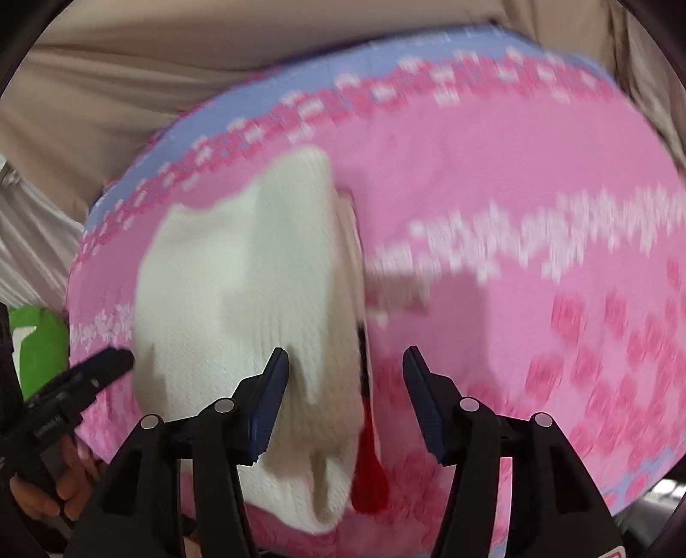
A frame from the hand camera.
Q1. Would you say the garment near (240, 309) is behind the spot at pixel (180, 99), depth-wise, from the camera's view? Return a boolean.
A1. false

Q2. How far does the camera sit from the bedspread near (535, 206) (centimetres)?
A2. Around 17.8 cm.

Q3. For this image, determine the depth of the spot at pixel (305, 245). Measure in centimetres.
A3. I'd estimate 15.0 cm.

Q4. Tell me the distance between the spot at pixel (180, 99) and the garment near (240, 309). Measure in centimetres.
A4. Roughly 67.7 cm in a straight line.

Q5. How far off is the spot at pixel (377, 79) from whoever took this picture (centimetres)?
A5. About 28.7 cm from the camera.

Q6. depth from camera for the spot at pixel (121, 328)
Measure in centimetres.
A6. Its depth is about 28.5 cm.

